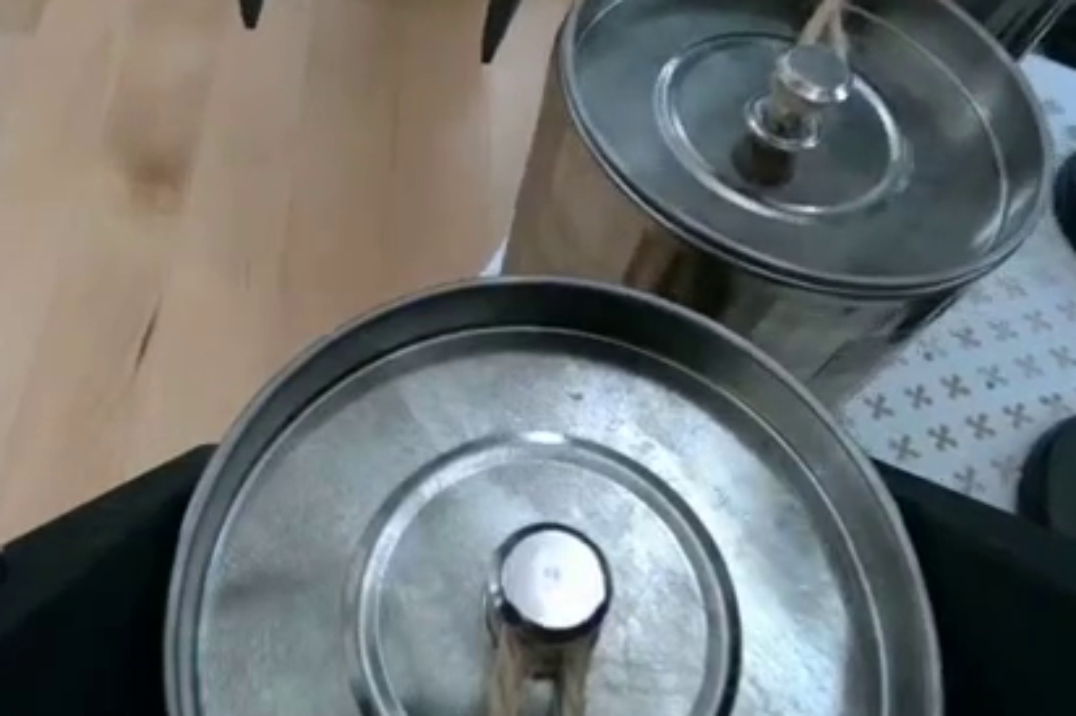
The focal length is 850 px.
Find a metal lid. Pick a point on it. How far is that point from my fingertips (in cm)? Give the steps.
Where the fingertips would meet: at (538, 486), depth ≈ 10.9 cm
Metal lid: at (531, 458), depth ≈ 9.0 cm
Forward = object depth - fingertip depth = 9.0 - 10.9 = -1.9 cm
Right of the fingertips ≈ -0.3 cm
Down from the fingertips ≈ -0.6 cm
Distance = √(forward² + right² + down²) = √((-1.9)² + (-0.3)² + (-0.6)²) = 2.0 cm
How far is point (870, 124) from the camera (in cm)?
13.3
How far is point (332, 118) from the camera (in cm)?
41.7
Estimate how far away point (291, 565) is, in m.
0.084
